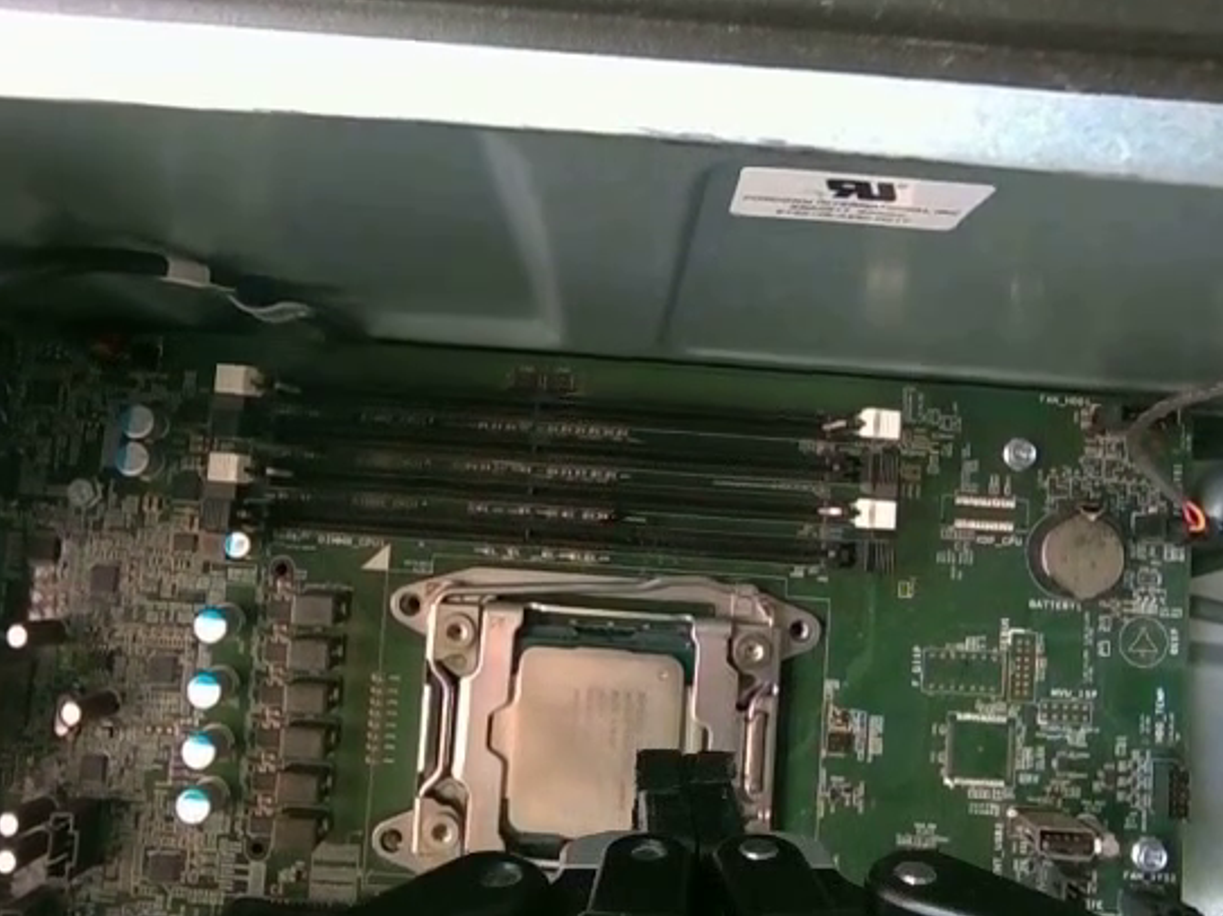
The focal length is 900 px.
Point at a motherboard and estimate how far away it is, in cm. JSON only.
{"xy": [353, 617], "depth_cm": 21.5}
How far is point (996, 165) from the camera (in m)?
0.07
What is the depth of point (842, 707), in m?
0.21
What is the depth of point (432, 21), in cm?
7.2
